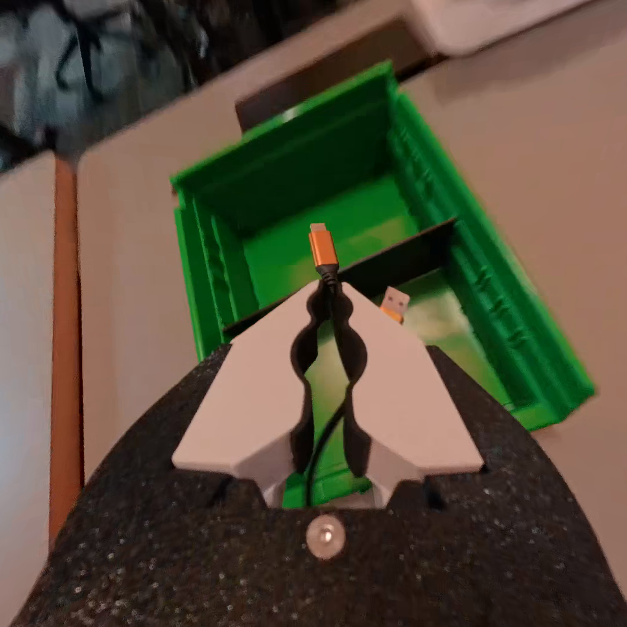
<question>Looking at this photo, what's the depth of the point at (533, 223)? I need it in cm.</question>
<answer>28.5 cm</answer>
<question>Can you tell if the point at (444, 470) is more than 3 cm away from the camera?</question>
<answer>Yes</answer>
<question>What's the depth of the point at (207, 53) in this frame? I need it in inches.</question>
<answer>67.7 in</answer>
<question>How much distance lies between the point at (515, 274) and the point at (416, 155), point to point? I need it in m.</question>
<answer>0.133 m</answer>
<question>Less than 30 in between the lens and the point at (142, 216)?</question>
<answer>Yes</answer>
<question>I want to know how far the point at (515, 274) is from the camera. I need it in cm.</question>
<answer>18.1 cm</answer>
